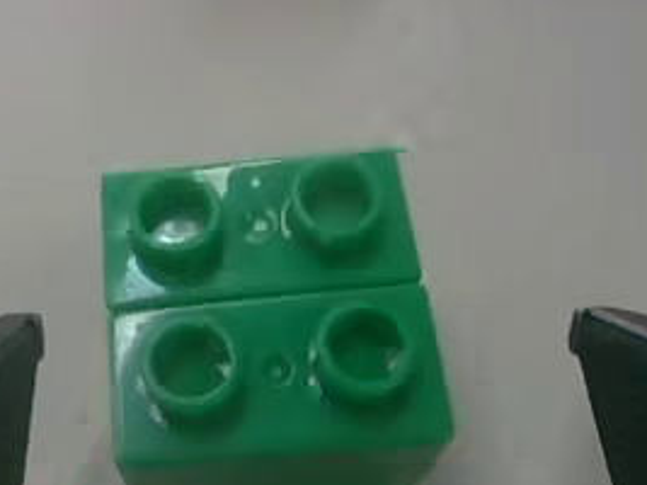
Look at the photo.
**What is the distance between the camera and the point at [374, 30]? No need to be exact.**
15 cm

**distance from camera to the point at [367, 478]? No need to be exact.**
10 cm

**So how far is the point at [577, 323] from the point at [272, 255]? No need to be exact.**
3 cm

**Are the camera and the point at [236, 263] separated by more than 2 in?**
Yes

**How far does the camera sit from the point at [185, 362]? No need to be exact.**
9 cm

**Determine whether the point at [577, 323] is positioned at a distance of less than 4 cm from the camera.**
No

